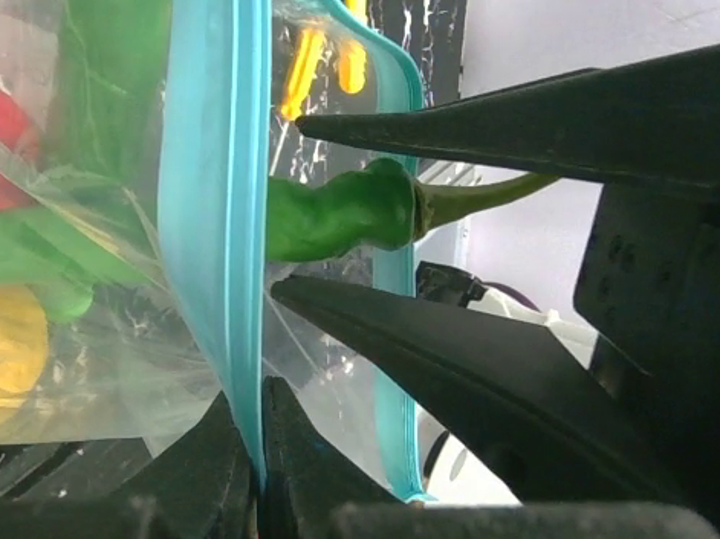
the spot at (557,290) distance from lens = 86.5 cm.
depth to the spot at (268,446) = 9.7 cm.
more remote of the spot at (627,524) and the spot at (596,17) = The spot at (596,17).
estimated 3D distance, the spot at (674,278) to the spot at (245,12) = 9.4 cm.
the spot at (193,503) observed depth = 7.3 cm.
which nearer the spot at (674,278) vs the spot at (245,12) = The spot at (245,12).
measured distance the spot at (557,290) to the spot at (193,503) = 83.5 cm.
